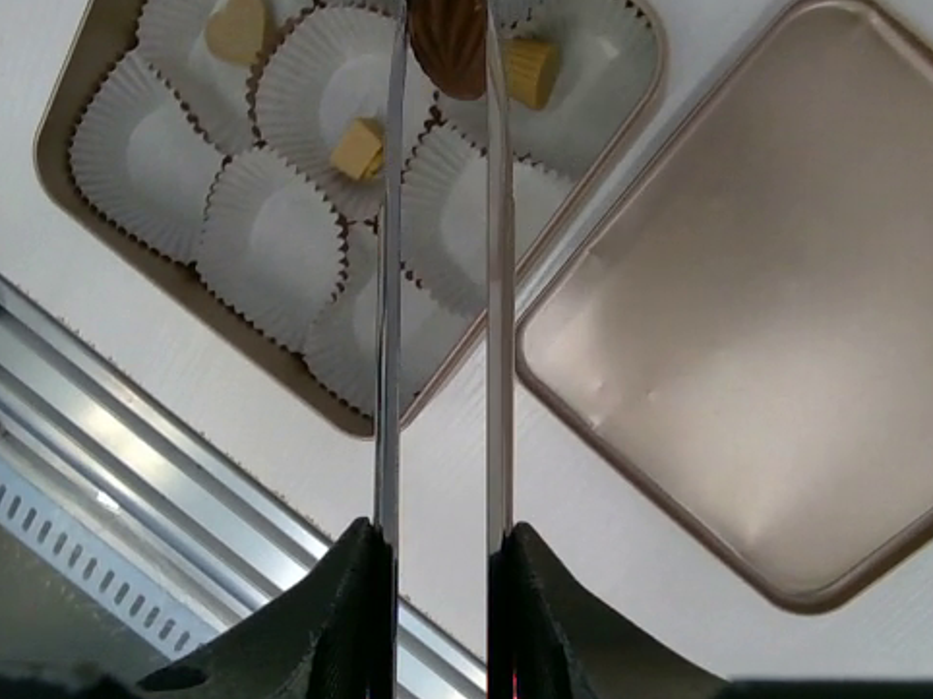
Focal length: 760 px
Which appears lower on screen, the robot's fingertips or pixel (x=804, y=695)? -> pixel (x=804, y=695)
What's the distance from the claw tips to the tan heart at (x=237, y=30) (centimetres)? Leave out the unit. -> 25.2
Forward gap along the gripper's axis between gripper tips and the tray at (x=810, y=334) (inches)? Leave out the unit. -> 5.7
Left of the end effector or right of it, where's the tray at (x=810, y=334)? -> right
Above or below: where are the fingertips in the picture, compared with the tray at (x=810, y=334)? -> below
